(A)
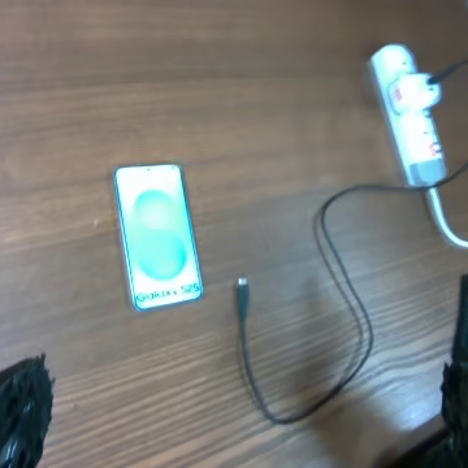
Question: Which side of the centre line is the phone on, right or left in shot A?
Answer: Left

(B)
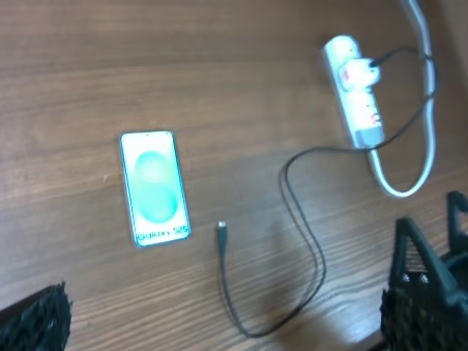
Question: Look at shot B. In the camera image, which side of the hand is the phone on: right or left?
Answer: Left

